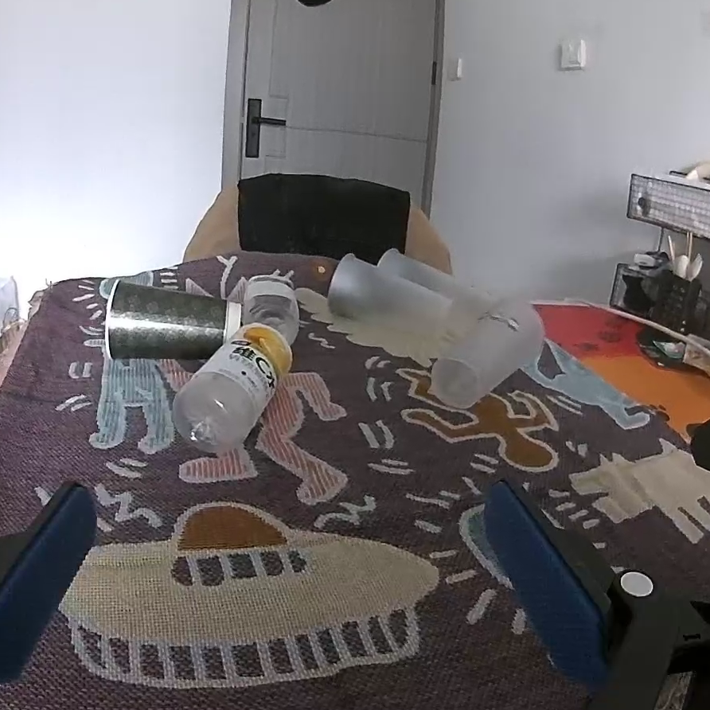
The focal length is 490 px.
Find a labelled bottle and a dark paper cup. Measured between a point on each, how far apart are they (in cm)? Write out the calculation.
Labelled bottle: pixel (219, 406), depth ≈ 35.4 cm
Dark paper cup: pixel (149, 323), depth ≈ 47.5 cm
Offset across the image ≈ 11.0 cm
Depth offset = 47.5 - 35.4 = 12.1 cm
Distance = √(offset across the image² + depth offset²) = √(11.0² + 12.1²) = 16.4 cm
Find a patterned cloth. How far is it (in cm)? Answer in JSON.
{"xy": [290, 632], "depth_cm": 22.9}
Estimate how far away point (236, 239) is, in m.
0.842
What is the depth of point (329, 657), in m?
0.214
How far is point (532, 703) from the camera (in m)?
0.179
